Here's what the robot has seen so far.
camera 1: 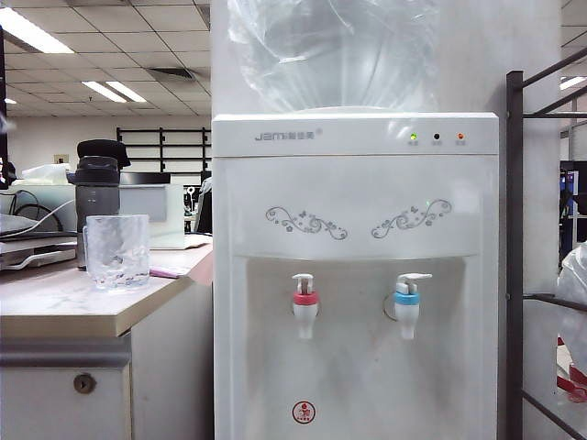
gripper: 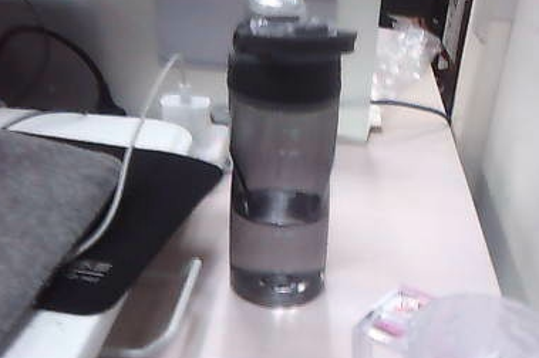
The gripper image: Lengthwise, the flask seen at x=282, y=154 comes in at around 8.1 inches.
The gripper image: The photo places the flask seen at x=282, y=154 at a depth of 16.1 inches.
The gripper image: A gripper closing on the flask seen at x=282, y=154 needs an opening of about 2.7 inches.
